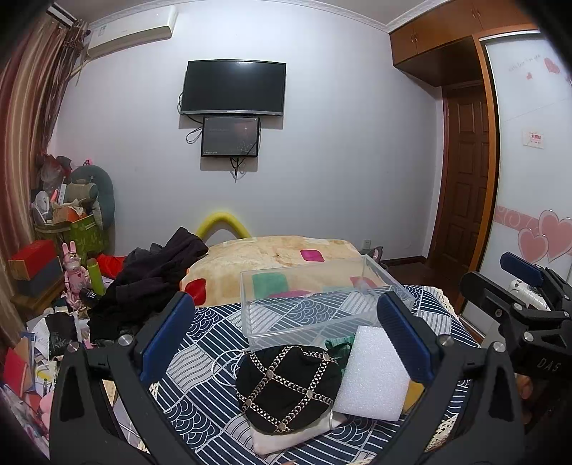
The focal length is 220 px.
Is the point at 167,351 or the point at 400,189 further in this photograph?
the point at 400,189

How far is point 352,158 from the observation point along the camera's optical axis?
1663 mm

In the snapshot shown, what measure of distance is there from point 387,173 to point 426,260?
114.9 cm

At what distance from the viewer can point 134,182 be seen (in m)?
1.32

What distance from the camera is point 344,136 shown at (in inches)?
62.59

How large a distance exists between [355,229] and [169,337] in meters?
1.91

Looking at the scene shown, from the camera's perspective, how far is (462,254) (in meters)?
1.58

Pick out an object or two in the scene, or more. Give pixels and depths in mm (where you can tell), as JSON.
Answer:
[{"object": "white foam block", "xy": [375, 375], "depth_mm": 192}, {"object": "blue patterned cloth", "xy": [200, 397], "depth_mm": 207}, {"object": "clear plastic bin", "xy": [315, 304]}, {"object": "beige blanket", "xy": [275, 260], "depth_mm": 771}, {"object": "door", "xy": [464, 178], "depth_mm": 1518}]

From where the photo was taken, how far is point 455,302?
143.3 centimetres

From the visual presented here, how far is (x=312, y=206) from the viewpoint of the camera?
67.19 inches

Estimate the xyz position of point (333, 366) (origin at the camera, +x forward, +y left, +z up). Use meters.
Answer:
(0.210, -0.053, -0.152)

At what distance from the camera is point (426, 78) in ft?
4.83

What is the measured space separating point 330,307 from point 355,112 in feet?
5.50

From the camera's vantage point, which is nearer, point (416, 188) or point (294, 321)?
point (294, 321)

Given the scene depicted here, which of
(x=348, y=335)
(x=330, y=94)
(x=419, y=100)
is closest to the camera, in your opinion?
(x=348, y=335)

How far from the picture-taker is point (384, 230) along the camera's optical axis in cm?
195.0

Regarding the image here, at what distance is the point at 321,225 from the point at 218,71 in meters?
1.43

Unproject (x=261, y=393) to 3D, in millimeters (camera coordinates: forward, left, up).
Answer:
(186, 26, -172)
